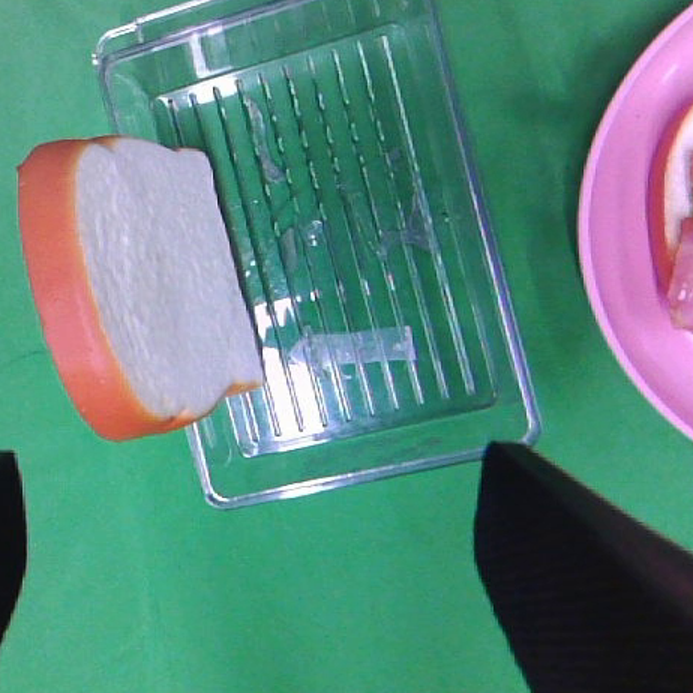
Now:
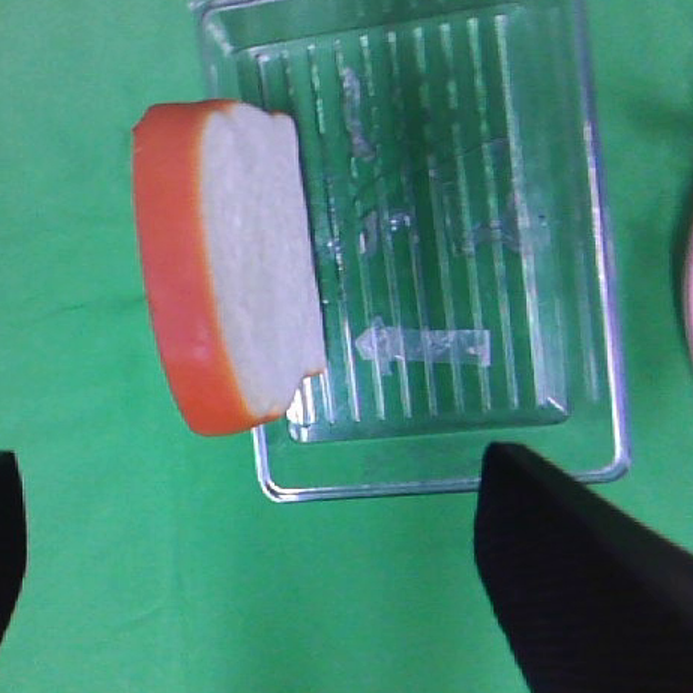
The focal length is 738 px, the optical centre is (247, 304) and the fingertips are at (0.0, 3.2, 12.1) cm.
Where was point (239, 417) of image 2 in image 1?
[136, 416]
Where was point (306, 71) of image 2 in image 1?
[215, 109]
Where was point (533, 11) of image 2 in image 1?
[410, 29]
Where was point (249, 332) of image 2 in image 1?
[143, 338]
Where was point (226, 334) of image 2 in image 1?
[112, 339]
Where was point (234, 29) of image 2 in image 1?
[144, 78]
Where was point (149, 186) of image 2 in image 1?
[31, 215]
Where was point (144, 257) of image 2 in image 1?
[32, 279]
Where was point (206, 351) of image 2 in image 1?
[95, 357]
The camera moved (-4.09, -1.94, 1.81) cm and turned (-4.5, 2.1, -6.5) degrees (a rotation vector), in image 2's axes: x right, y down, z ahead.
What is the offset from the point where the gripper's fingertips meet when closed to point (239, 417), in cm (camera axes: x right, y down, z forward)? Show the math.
Same point in image 1: (136, 416)
Lens distortion: small
With the camera's turn undone = (136, 416) rotated by (4.5, -2.1, 6.5) degrees = (101, 343)
Shift in x = 101 - 239 = -138 px
Pixels from centre = 101 - 247 = -146 px
Depth = (focal length × move right - pixels from centre × move ahead) / shift = (738 × (-4.09) - (-146) × 1.81) / (-138) = (-3018.42 - (-264.26)) / (-138) = -2754.16 / (-138) = 20.0 cm
Right of the camera = (x - centre x) × depth / focal length = (239 - 247) × 20.0 / 738 = -0.2 cm
Down from the camera = (y - centre y) × depth / focal length = (417 - 304) × 20.0 / 738 = 3.1 cm
From the fingertips = (right, down, depth) - fingertips = (-0.2, 3.1, 20.0) - (0.0, 3.2, 12.1) = (-0.2, -0.1, 7.9) cm
Between the fingers? no
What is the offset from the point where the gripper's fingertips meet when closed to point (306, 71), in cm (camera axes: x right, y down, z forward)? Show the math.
Same point in image 1: (215, 109)
Lens distortion: small
With the camera's turn undone = (215, 109) rotated by (4.5, -2.1, 6.5) degrees = (213, 41)
Shift in x = 213 - 306 = -93 px
Pixels from centre = 213 - 247 = -34 px
Depth = (focal length × move right - pixels from centre × move ahead) / shift = (738 × (-4.09) - (-34) × 1.81) / (-93) = (-3018.42 - (-61.54)) / (-93) = -2956.88 / (-93) = 31.8 cm
Right of the camera = (x - centre x) × depth / focal length = (306 - 247) × 31.8 / 738 = 2.5 cm
Down from the camera = (y - centre y) × depth / focal length = (71 - 304) × 31.8 / 738 = -10.0 cm
From the fingertips = (right, down, depth) - fingertips = (2.5, -10.0, 31.8) - (0.0, 3.2, 12.1) = (2.5, -13.2, 19.7) cm
Between the fingers? no
